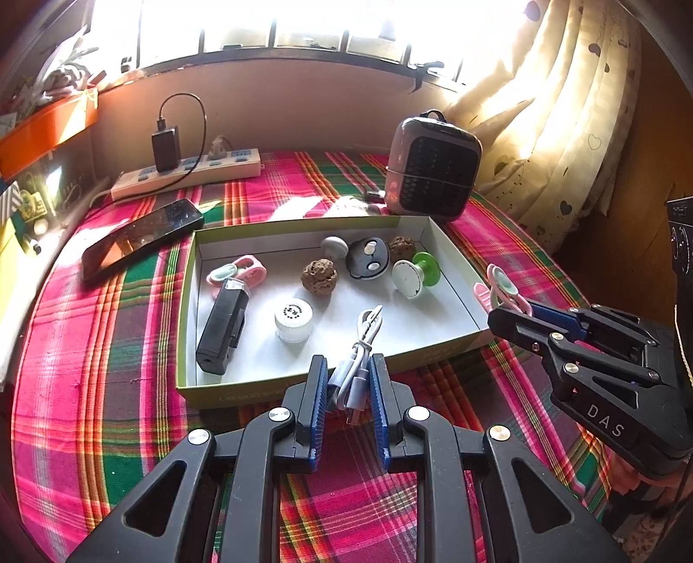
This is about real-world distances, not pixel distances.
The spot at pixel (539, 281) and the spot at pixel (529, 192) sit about 18.2 inches from each other.
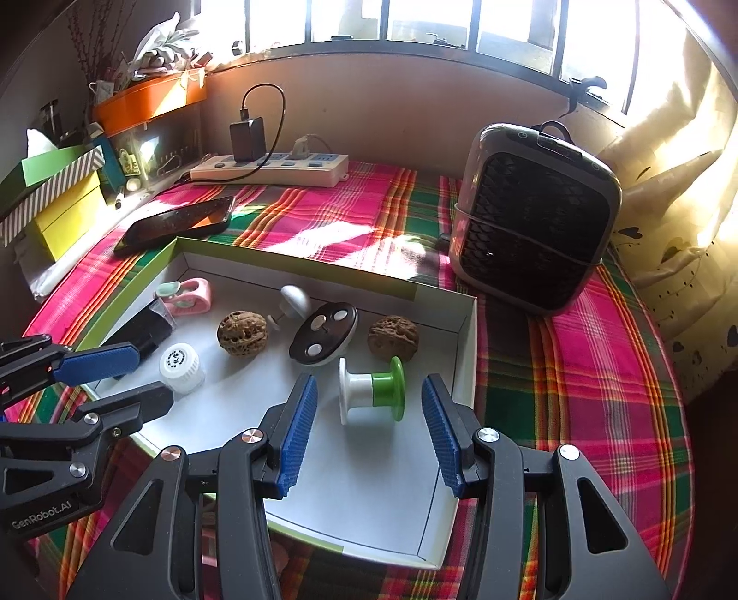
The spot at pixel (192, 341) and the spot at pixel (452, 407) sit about 6.8 inches from each other.
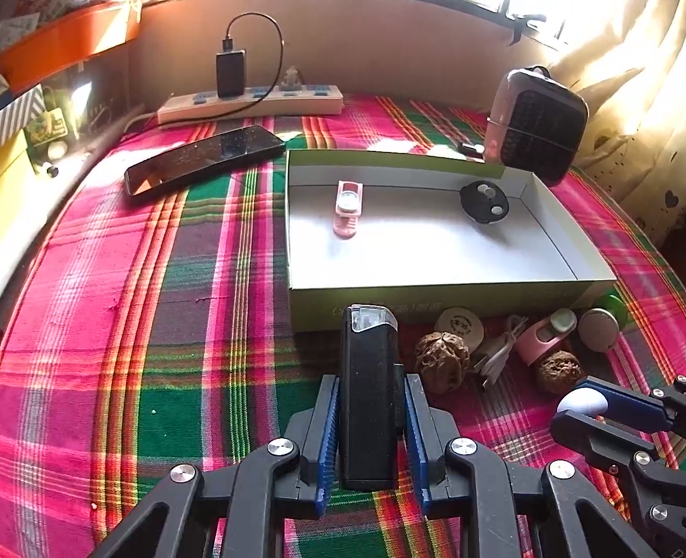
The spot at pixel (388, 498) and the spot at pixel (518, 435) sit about 3.1 inches from each other.
